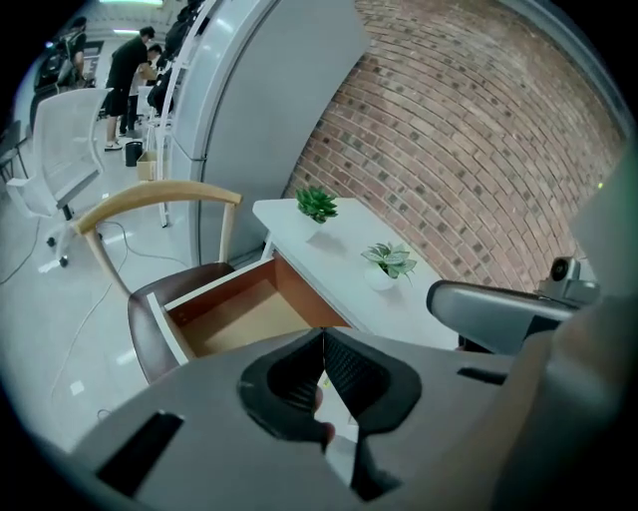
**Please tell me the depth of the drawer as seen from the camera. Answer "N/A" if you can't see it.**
354 millimetres.

